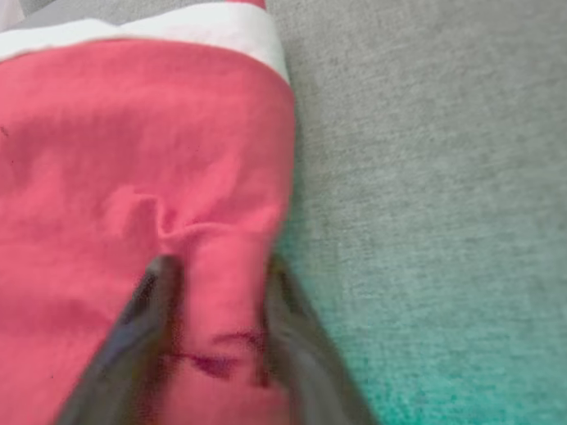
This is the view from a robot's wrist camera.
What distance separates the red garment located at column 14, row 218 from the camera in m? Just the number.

0.104

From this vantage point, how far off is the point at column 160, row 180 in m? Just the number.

0.106

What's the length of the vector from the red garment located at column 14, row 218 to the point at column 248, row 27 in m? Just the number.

0.090

